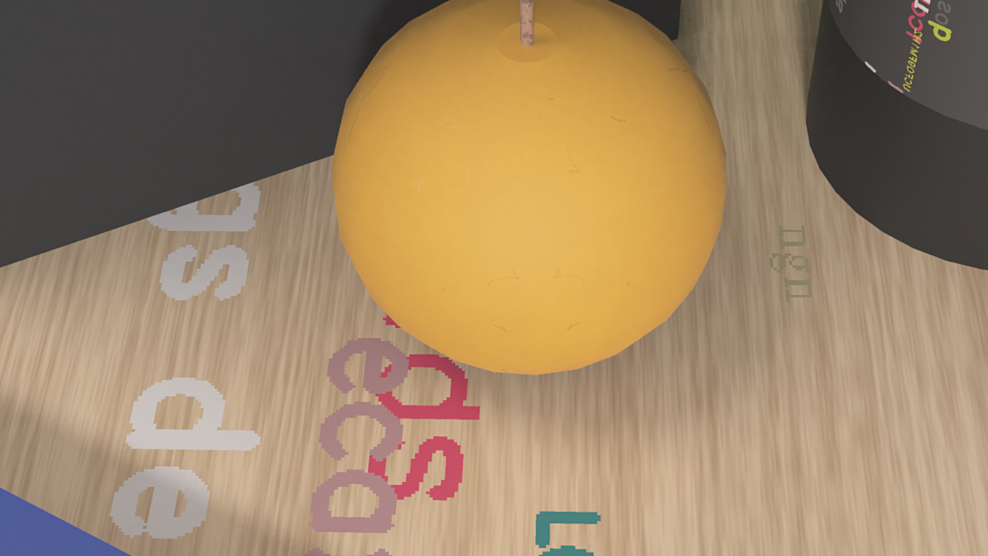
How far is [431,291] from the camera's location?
1.044 feet

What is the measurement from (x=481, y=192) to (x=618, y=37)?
0.136 ft

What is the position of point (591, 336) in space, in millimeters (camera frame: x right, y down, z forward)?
(18, 11, 323)

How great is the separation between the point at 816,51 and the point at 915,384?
0.266 feet

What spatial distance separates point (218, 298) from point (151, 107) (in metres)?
0.043

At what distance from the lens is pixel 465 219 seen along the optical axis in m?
0.309

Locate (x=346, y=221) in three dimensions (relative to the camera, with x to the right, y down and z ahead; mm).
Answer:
(-28, -11, 331)

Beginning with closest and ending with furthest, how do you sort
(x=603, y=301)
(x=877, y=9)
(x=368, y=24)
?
(x=603, y=301)
(x=877, y=9)
(x=368, y=24)

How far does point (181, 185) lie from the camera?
0.387 metres

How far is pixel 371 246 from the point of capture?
32.4 cm

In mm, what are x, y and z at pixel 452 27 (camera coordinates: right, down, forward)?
(-8, -47, 324)

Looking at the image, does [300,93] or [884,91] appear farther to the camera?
[300,93]

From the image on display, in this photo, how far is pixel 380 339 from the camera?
36.5 cm

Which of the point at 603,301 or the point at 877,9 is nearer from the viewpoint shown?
the point at 603,301

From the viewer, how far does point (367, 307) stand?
371 mm

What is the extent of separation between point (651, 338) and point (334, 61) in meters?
0.092

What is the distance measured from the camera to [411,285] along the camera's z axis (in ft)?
1.052

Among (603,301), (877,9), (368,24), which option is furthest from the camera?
(368,24)

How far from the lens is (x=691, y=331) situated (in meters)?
0.364

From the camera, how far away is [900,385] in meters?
0.354

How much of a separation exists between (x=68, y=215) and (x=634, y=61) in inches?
5.32

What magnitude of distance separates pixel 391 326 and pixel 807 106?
0.113 metres
